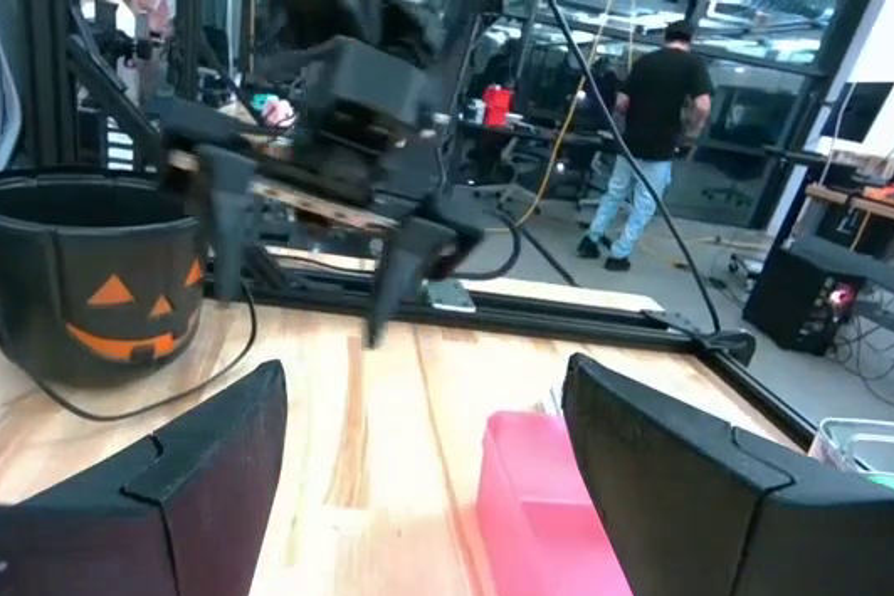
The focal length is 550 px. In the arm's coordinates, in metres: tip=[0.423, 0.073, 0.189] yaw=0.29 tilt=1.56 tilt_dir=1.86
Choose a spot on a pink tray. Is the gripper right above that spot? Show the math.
Pink tray: pixel (535, 578)
Where the gripper would land: below the picture
Error right in the picture: about 0.077 m
Error up in the picture: about 0.092 m
Picture right, in the arm's axes = (cos(yaw), sin(yaw)) = (cos(0.29), sin(0.29)) = (0.958, 0.286)
Picture up, in the arm's axes = (-sin(yaw), cos(yaw)) = (-0.286, 0.958)
Move = error right * picture right + error up * picture up = 0.077 * (0.958, 0.286) + 0.092 * (-0.286, 0.958) = (0.047, 0.110) m
New position = tip + move = (0.423, 0.073) + (0.047, 0.110) = (0.470, 0.183) m
Distance to move = sqrt(0.047^2 + 0.110^2) = 0.120 m
Lined up (within 0.02 m)? 0.120 >= 0.02, so no
